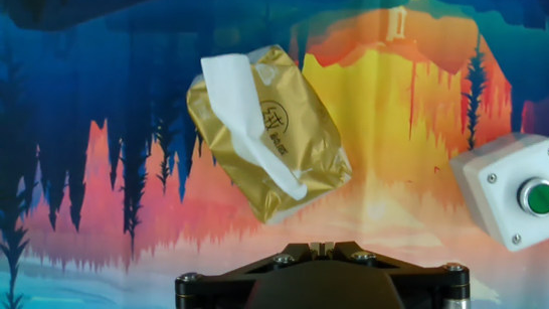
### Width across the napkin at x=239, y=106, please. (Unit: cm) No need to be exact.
Approx. 10 centimeters.

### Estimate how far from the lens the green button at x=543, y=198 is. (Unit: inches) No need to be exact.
Approx. 14 inches.

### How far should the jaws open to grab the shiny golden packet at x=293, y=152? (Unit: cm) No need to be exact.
Approx. 10 centimeters.

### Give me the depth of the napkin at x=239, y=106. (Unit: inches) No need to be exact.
Approx. 13 inches.

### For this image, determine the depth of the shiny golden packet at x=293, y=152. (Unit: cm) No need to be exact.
Approx. 36 centimeters.

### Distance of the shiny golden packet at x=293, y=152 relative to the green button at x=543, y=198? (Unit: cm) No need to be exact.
Approx. 19 centimeters.

